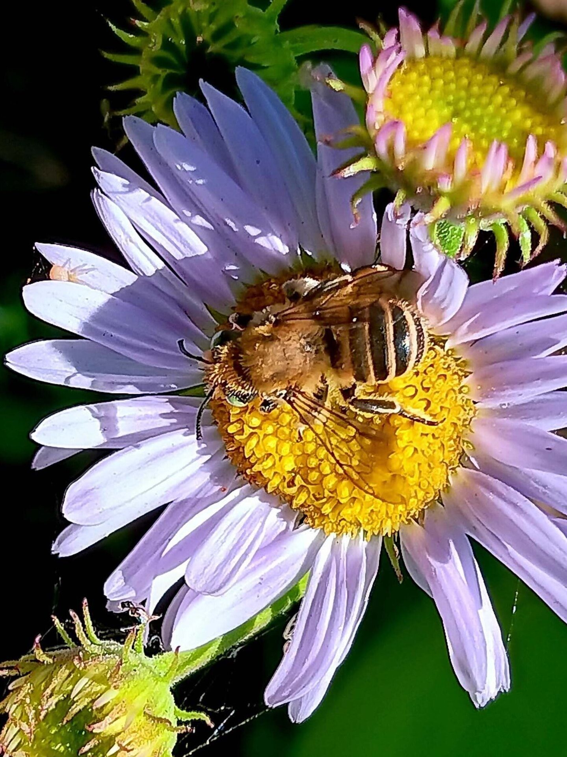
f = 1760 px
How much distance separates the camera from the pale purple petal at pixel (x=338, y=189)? The pale purple petal at pixel (x=338, y=189) has a depth from the camera of 9.3 cm.
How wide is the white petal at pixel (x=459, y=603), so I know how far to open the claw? Side to side, the width of the white petal at pixel (x=459, y=603) is about 0.3 cm.
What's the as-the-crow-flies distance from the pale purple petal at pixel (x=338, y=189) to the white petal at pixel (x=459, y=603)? Measured in 3D, the distance from the pale purple petal at pixel (x=338, y=189) to the white petal at pixel (x=459, y=603) is 2.3 cm.
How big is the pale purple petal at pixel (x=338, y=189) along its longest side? The longest measurement of the pale purple petal at pixel (x=338, y=189) is around 1.1 cm.
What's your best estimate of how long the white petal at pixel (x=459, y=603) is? Based on the photo, the length of the white petal at pixel (x=459, y=603) is estimated at 1.0 cm.
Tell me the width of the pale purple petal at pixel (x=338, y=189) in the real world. The span of the pale purple petal at pixel (x=338, y=189) from edge to edge is 0.3 cm.
